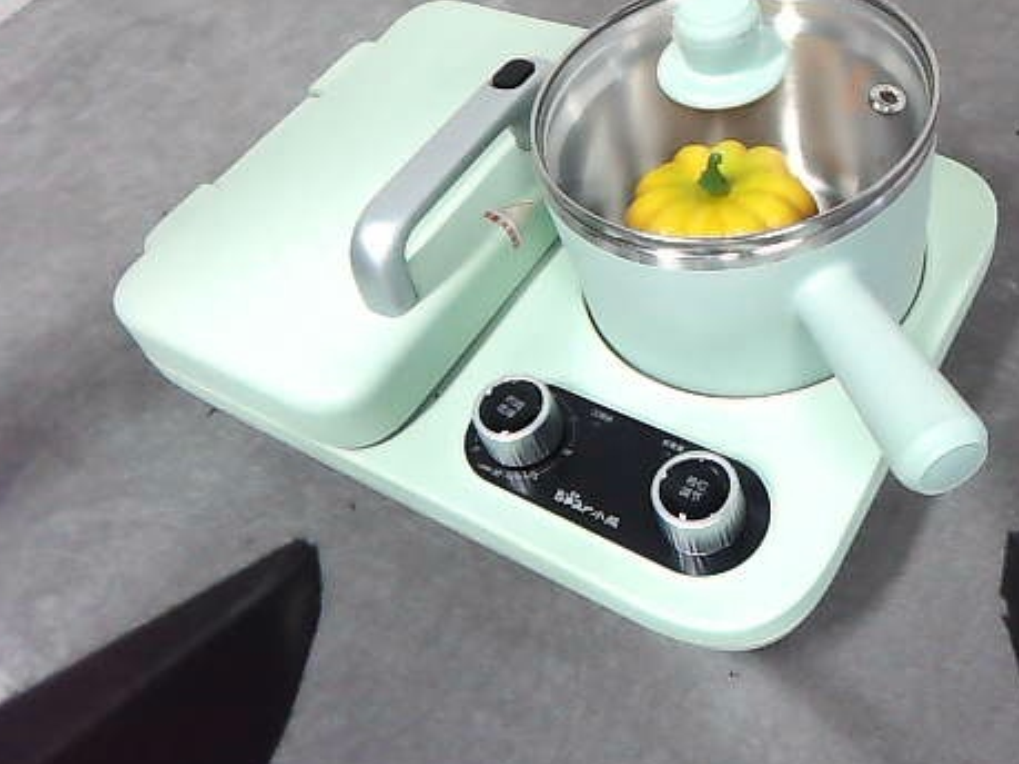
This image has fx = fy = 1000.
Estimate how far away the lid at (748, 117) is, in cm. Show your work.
Actual size ≈ 14.6 cm
Edges: (538, 158), (937, 82)
Size in the image = √((937 - 538)² + (158 - 82)²) = 406 px
Depth = focal length · actual size / size in the image = 1000 · 14.6 / 406 = 36.0 cm
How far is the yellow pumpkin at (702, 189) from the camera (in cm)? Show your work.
Actual size ≈ 6.6 cm
Edges: (636, 194), (800, 183)
Size in the image = √((800 - 636)² + (194 - 183)²) = 164 px
Depth = focal length · actual size / size in the image = 1000 · 6.6 / 164 = 40.2 cm
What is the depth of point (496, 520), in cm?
38.9
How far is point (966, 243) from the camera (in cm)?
43.5
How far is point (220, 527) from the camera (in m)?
0.477
